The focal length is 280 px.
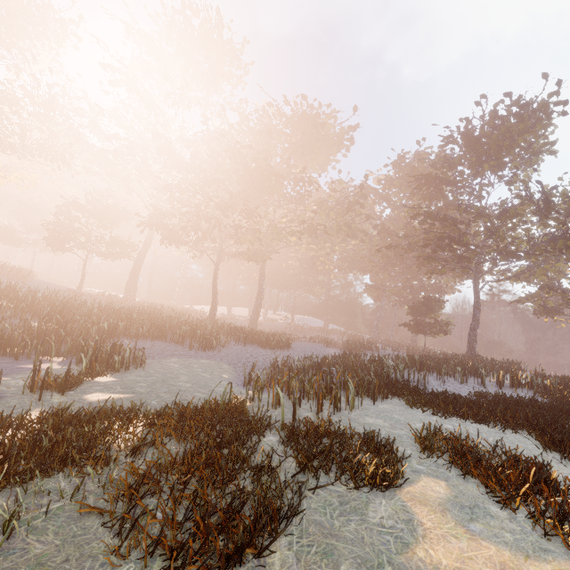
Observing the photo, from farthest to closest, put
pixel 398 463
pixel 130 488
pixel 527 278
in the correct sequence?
pixel 527 278, pixel 398 463, pixel 130 488

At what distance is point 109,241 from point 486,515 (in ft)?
140

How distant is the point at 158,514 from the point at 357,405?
8.16 meters

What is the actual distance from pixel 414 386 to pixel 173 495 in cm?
1209

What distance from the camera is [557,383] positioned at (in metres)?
18.9

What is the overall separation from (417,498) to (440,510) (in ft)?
1.21

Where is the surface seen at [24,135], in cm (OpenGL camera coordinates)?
(-2268, 1299, -2481)

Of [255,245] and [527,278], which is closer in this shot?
[527,278]

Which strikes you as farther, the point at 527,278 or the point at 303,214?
the point at 303,214

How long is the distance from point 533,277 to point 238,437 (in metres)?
38.0

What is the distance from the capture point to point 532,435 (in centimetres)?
845

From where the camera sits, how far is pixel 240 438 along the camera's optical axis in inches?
245

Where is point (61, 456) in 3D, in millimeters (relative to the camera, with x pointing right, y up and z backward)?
(-3672, -2810, -4672)

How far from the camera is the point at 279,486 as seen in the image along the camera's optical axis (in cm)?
475

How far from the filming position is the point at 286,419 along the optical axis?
317 inches

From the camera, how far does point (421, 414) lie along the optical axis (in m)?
10.1

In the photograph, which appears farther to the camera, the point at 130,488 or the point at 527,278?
the point at 527,278

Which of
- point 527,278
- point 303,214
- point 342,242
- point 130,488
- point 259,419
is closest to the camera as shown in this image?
point 130,488

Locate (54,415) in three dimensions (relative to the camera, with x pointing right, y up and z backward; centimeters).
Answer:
(-511, -289, -632)

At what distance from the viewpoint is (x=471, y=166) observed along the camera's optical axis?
29.4 meters

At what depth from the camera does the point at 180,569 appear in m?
3.11

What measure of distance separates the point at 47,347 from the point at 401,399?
17191 mm

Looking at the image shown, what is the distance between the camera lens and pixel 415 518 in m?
4.27
